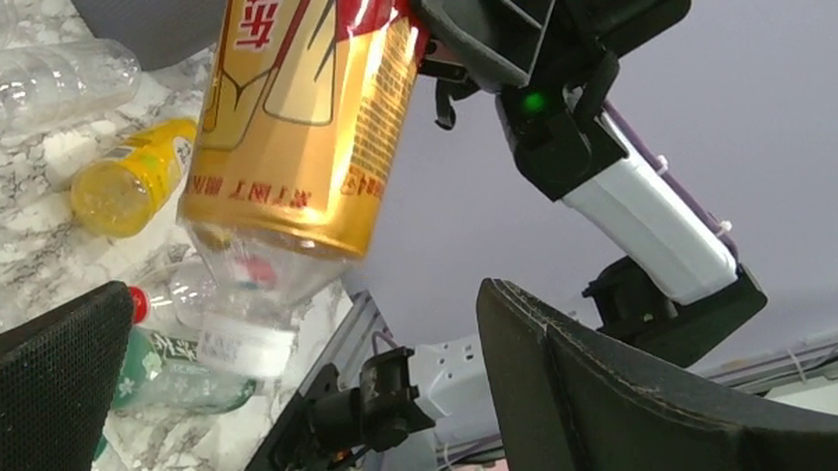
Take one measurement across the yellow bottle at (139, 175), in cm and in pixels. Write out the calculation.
Real size ≈ 6.1 cm
Edge pixels: (120, 147), (161, 207)
Size in pixels = √((161 - 120)² + (207 - 147)²) = 73 px
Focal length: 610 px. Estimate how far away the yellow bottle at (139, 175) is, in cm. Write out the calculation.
Depth = focal length × real size / size in pixels = 610 × 6.1 / 73 = 51.0 cm
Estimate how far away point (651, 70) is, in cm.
75.0
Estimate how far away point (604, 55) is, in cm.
35.1
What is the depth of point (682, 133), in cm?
76.0
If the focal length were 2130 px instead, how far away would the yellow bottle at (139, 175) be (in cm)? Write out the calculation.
Depth = focal length × real size / size in pixels = 2130 × 6.1 / 73 = 178.0 cm
